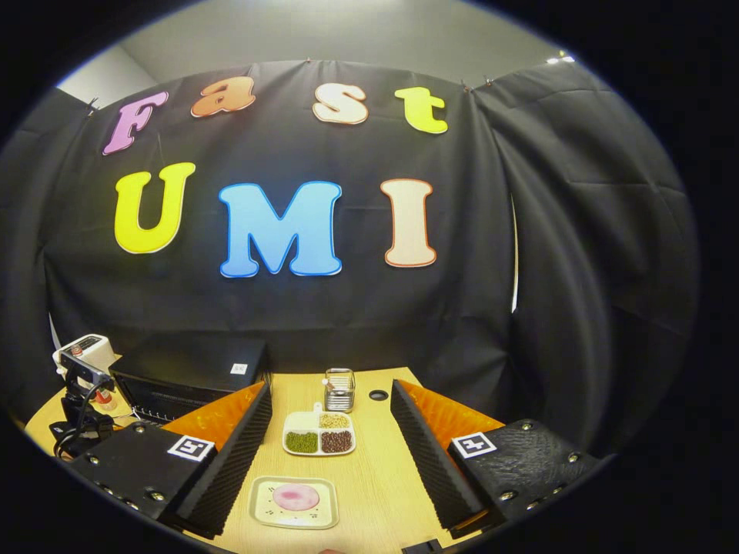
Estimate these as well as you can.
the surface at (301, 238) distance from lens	61.1 cm.
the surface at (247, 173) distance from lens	54.7 cm.
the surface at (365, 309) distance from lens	69.2 cm.
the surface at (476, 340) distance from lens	73.2 cm.
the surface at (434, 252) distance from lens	71.1 cm.
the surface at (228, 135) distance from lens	50.8 cm.
